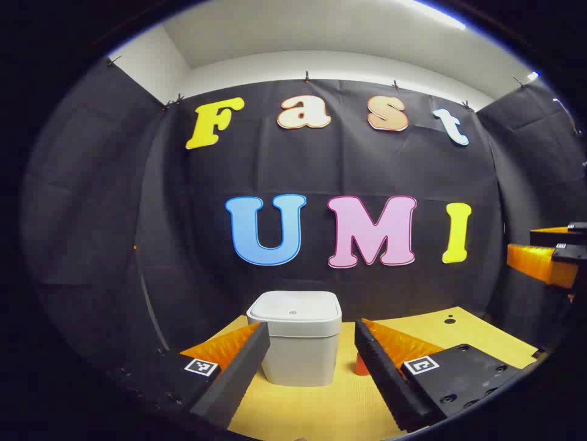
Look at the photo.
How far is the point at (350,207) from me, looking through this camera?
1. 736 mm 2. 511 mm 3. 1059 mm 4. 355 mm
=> 1.
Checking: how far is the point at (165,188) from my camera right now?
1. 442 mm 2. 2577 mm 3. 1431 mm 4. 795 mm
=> 4.
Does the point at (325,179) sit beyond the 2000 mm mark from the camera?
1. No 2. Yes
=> 1.
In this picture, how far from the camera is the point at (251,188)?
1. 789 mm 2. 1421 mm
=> 1.
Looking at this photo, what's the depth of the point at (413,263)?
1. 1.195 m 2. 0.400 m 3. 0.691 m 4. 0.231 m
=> 3.
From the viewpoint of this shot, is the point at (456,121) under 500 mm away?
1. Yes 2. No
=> 2.
